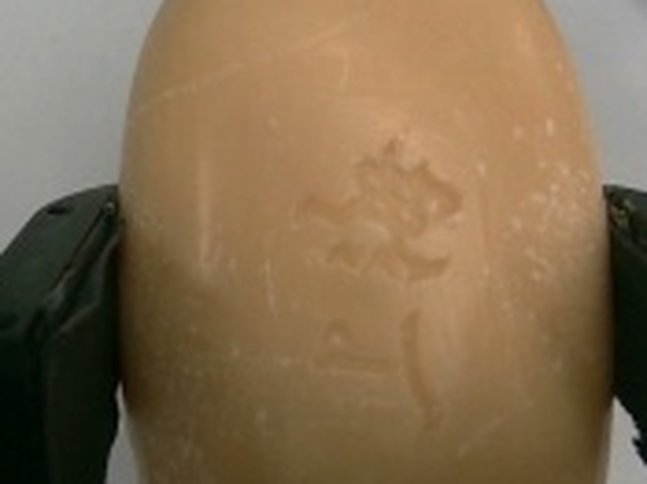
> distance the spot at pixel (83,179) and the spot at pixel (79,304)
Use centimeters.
10.7
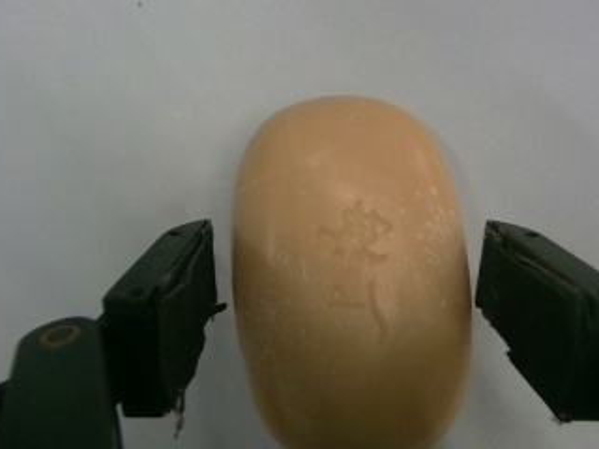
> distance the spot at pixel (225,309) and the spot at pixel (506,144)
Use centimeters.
9.5
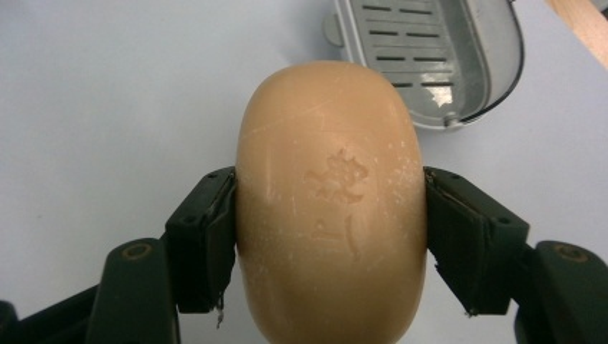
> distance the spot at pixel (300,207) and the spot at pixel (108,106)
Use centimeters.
17.9
